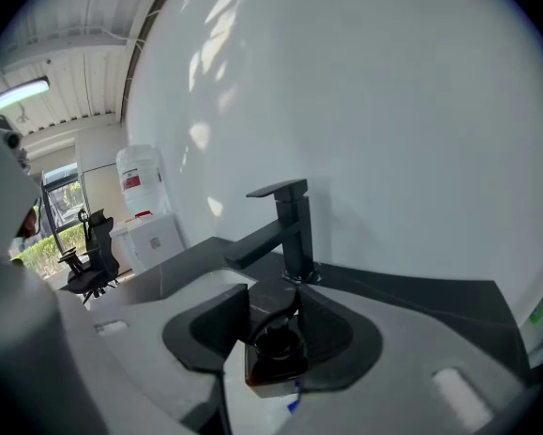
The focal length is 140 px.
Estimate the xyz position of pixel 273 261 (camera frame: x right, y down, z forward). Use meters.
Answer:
(0.004, 0.105, 0.330)

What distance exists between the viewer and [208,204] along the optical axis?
1.606 ft

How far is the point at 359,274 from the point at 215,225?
476 millimetres

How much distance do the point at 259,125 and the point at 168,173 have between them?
65.2 cm

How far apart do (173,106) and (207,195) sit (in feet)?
1.472

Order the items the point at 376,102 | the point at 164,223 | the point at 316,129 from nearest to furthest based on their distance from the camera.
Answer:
the point at 376,102 < the point at 316,129 < the point at 164,223

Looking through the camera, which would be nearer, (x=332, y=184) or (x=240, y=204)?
(x=332, y=184)

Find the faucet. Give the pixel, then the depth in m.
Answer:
(290,226), 0.204 m

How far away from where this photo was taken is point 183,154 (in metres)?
0.489

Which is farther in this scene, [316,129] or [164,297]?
[164,297]

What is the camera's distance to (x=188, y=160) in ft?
1.575

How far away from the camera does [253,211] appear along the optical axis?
37.0cm

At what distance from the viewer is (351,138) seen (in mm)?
185

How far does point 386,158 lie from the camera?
6.50 inches

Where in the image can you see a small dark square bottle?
(273,360)

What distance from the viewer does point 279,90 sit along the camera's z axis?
0.704ft

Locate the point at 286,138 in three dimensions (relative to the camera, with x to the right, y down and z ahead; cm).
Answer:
(2.9, -15.1, 24.7)

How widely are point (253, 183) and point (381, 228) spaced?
282 millimetres

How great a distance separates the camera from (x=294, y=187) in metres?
0.201
